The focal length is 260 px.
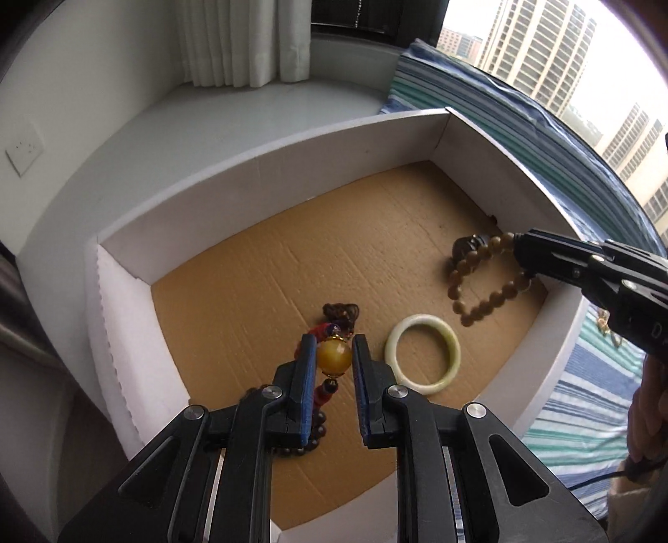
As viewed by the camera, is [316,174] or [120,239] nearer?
[120,239]

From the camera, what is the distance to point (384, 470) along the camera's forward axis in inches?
7.03

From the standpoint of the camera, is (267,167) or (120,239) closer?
(120,239)

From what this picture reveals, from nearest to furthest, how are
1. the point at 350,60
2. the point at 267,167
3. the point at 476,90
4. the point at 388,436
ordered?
the point at 388,436 → the point at 267,167 → the point at 476,90 → the point at 350,60

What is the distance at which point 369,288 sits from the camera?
0.846 ft

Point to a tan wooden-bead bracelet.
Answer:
(480, 293)

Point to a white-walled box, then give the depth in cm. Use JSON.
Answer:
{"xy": [267, 184], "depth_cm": 24.2}

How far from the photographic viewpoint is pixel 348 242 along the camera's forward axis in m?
0.28

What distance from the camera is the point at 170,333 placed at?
21.6cm

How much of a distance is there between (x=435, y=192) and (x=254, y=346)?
12.15 inches

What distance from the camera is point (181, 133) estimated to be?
382mm

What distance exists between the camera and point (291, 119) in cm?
40.9

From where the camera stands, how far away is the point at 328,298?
0.25 meters

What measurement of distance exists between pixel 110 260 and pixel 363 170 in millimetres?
307

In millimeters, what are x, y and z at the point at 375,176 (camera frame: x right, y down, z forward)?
(61, -138, 337)

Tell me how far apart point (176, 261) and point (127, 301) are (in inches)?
3.14

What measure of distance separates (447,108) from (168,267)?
1.388ft

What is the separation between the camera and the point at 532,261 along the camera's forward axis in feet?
0.32

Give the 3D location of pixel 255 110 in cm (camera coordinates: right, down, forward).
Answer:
(-15.2, -33.0, 42.2)
